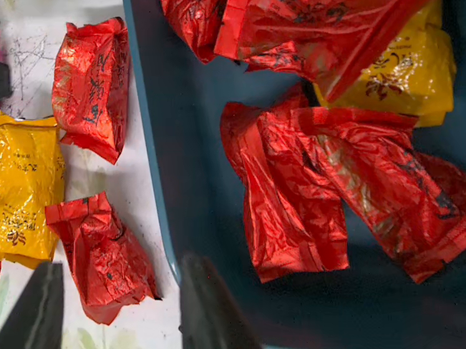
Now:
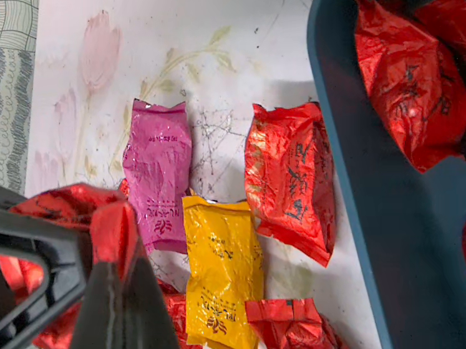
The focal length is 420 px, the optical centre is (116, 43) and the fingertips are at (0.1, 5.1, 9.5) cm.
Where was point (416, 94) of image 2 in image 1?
[200, 0]
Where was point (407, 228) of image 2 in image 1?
[182, 117]
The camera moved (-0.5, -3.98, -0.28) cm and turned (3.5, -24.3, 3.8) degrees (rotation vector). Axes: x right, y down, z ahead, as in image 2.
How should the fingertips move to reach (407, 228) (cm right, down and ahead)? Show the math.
Same point in image 1: (182, 117)
Lens distortion: small, but non-square pixels can throw off triangulation
Depth ≈ 22.1 cm
Right of the camera ≈ 15.3 cm
Down from the camera ≈ 9.1 cm
Offset = (right, down, depth) − fingertips = (15.3, 9.1, 22.1) − (0.1, 5.1, 9.5) = (15.2, 4.0, 12.6) cm
Between the fingers? no
